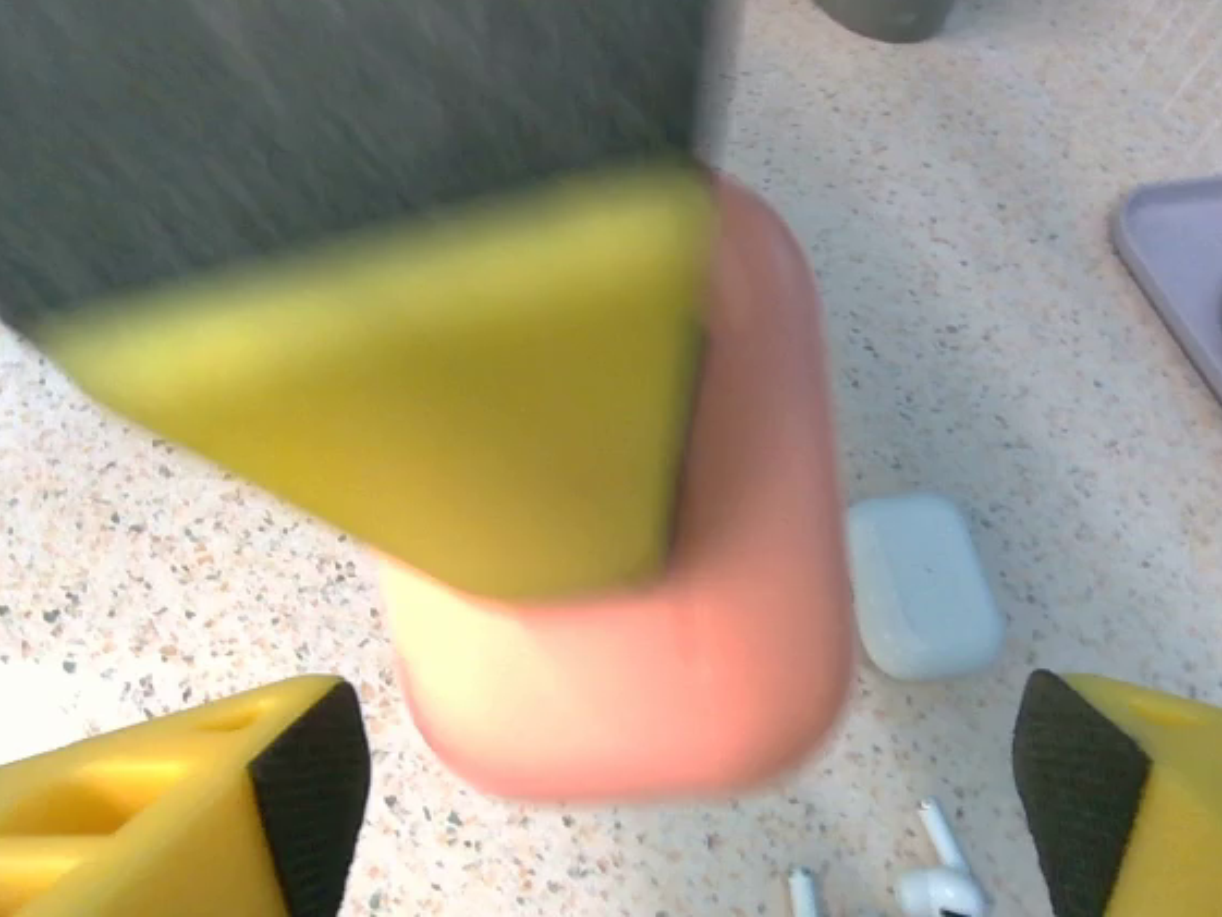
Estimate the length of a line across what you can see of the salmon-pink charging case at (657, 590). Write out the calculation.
Physical span ≈ 4.8 cm
Edge pixels: (482, 789), (828, 397)
Span in pixels = √((828 - 482)² + (789 - 397)²) = 523 px
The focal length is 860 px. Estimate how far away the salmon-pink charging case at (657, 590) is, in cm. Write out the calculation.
Distance from the camera = focal length × physical span / span in pixels = 860 × 4.8 / 523 = 7.9 cm
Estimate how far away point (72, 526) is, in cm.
25.0
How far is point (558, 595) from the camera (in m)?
0.070
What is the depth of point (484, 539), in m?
0.060
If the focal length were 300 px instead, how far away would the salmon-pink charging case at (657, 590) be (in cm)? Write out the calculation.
Distance from the camera = focal length × physical span / span in pixels = 300 × 4.8 / 523 = 2.8 cm
